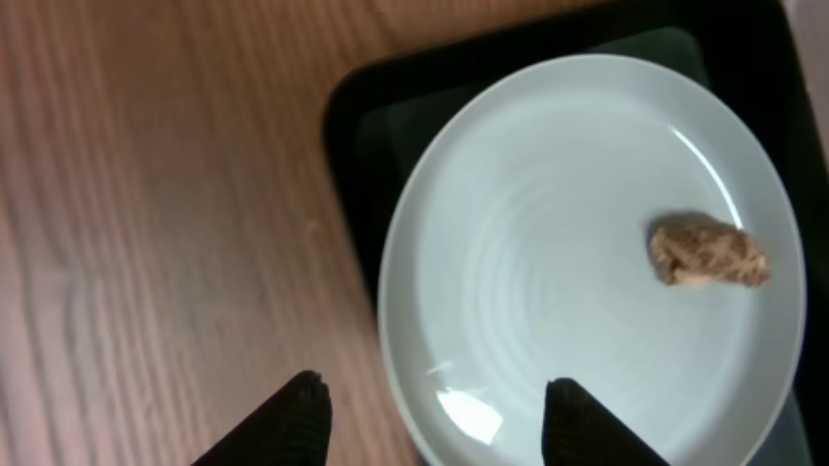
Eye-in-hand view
Question: So, are my fingers currently left of the round pale plate near <594, 147>? (Y/N)
Answer: Y

Question: Is the black tray near <701, 24> outside the sphere of radius 10cm centered on the gripper fingertips? (Y/N)
Answer: Y

Question: If you start at the round pale plate near <594, 147> and move toward the black tray near <701, 24> in the picture, do you go down or up?
Answer: up

